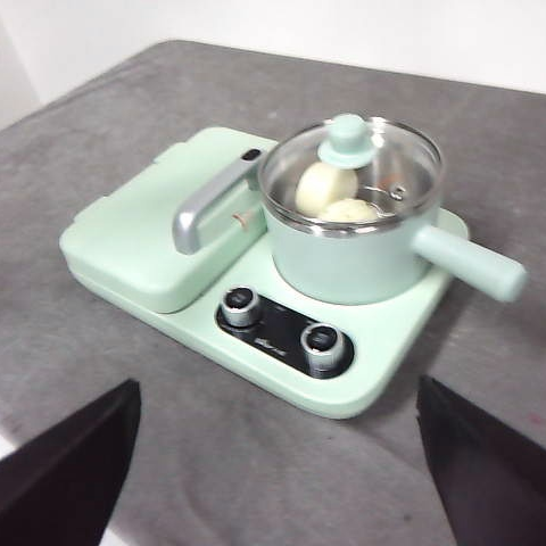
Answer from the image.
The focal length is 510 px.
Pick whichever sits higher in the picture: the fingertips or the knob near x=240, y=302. The knob near x=240, y=302
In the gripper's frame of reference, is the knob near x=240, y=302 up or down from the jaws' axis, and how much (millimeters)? Down 112 mm
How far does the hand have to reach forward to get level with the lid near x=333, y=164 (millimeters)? 316 mm
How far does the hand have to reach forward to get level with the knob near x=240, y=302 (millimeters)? 297 mm
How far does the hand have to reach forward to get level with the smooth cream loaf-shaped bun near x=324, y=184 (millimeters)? 353 mm
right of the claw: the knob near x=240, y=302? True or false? False
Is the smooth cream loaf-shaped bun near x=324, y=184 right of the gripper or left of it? Right
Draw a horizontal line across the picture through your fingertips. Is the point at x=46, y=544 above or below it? Below
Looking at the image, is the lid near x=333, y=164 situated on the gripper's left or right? Right
